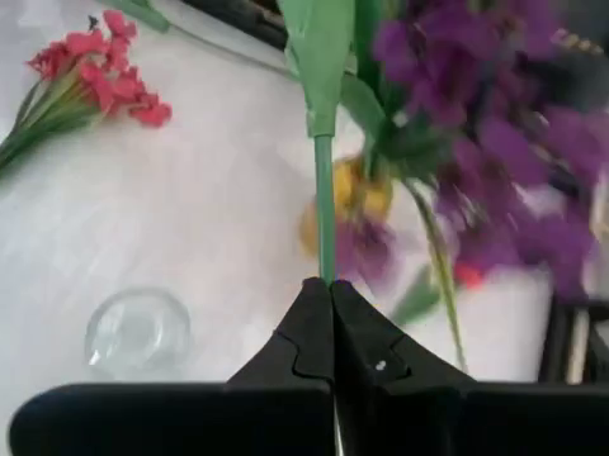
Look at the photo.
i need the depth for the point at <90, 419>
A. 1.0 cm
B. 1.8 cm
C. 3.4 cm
C
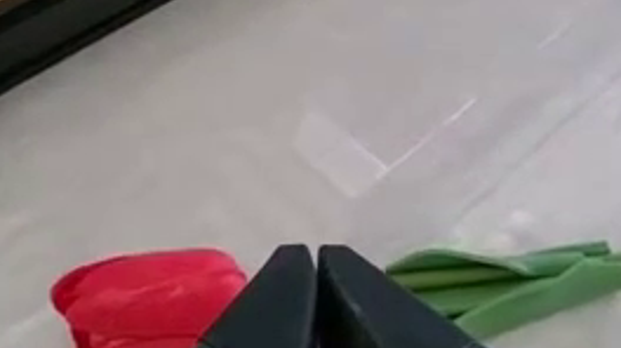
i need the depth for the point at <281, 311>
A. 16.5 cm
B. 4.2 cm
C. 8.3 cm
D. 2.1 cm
C
